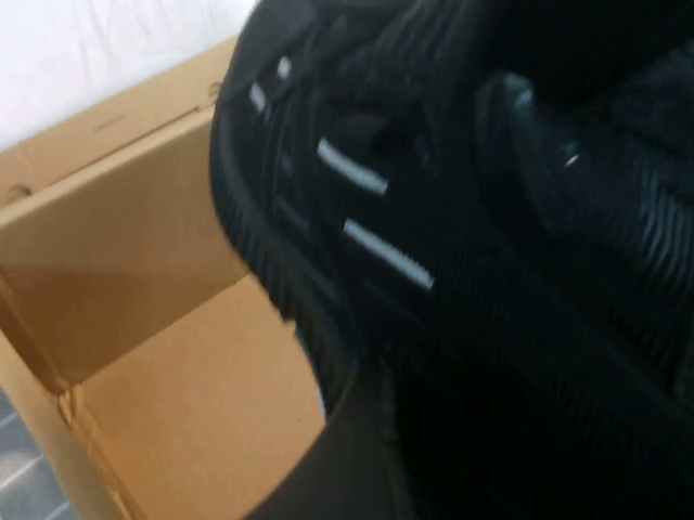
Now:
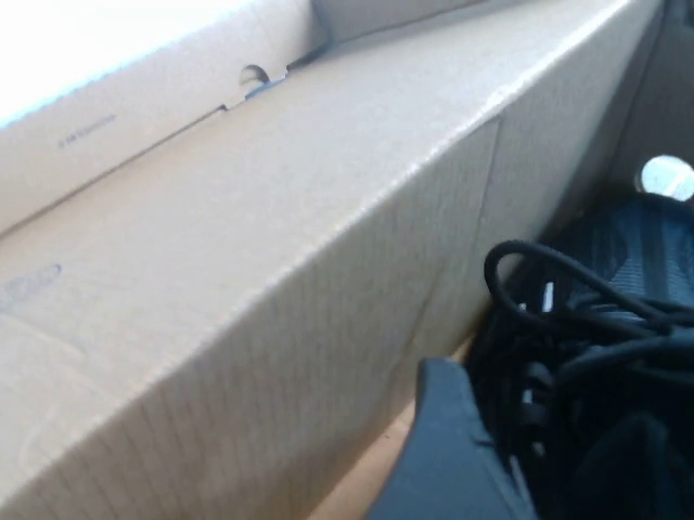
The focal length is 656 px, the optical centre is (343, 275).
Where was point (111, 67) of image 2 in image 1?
[125, 86]
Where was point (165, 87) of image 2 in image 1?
[158, 96]
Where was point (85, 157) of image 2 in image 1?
[109, 138]
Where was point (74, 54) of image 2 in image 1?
[102, 79]
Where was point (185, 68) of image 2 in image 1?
[172, 84]
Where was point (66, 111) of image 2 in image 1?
[98, 111]
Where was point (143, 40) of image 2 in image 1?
[144, 69]
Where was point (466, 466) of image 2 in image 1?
on the gripper
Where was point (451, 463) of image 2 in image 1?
on the gripper
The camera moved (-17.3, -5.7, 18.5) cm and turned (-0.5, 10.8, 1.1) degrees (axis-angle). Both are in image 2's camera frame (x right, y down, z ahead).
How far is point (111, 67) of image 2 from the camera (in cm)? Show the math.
Same point in image 1: (125, 86)
Lens distortion: small
With the camera's turn undone = (125, 86) rotated by (0.5, -10.8, -1.1) degrees = (-28, 69)
Parallax in x = -28 - 111 = -139 px
Pixels from centre = -28 - 343 = -371 px
Depth = (focal length · move right - pixels from centre · move ahead) / parallax = (656 · (-17.3) - (-371) · 18.5) / (-139) = (-11348.8 - (-6863.5)) / (-139) = -4485.3 / (-139) = 32.3 cm
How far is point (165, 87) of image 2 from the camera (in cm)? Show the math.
Same point in image 1: (158, 96)
Lens distortion: small
With the camera's turn undone = (158, 96) rotated by (0.5, -10.8, -1.1) degrees = (11, 81)
Parallax in x = 11 - 165 = -154 px
Pixels from centre = 11 - 343 = -332 px
Depth = (focal length · move right - pixels from centre · move ahead) / parallax = (656 · (-17.3) - (-332) · 18.5) / (-154) = (-11348.8 - (-6142)) / (-154) = -5206.8 / (-154) = 33.8 cm
